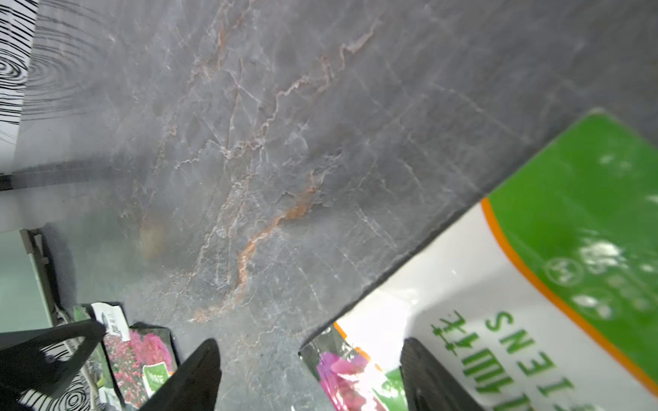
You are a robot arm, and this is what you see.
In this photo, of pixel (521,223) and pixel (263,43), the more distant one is pixel (263,43).
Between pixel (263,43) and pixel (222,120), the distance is 4.4 cm.
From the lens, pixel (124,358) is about 32.0 cm away.
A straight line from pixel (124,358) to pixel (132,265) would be 17.2 cm long.
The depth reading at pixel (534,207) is 7.4 cm.
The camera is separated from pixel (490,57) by 7.4 cm.
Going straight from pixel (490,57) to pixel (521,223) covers 4.4 cm.
